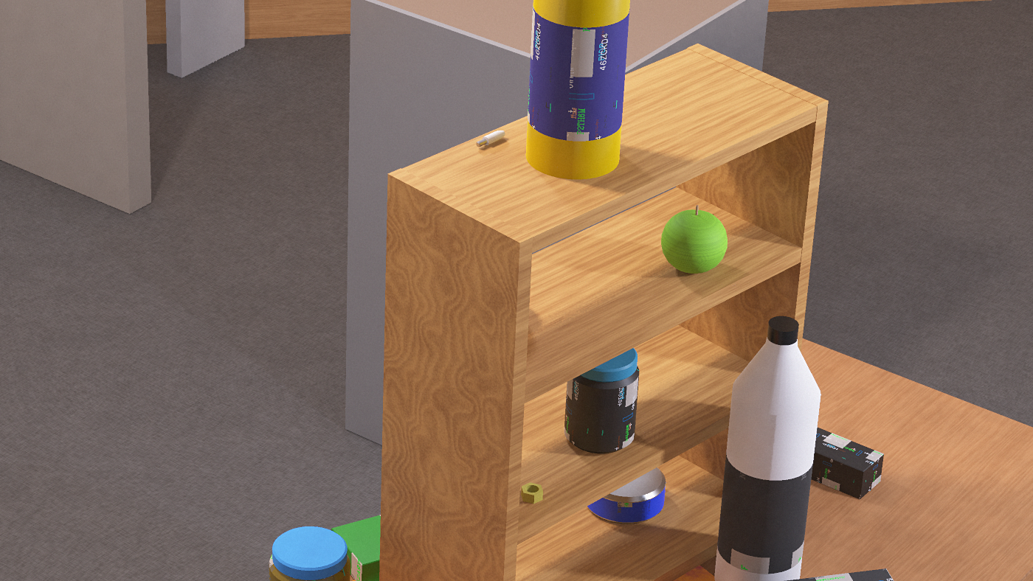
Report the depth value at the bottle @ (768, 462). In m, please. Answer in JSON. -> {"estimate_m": 2.78}
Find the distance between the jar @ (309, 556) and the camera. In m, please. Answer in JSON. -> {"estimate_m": 2.72}
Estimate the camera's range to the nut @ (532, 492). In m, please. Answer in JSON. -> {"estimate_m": 2.70}
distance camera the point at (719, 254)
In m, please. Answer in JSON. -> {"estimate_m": 2.75}
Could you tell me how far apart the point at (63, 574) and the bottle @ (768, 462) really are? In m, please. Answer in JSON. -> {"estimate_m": 1.73}
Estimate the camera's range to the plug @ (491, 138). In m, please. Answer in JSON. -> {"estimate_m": 2.64}
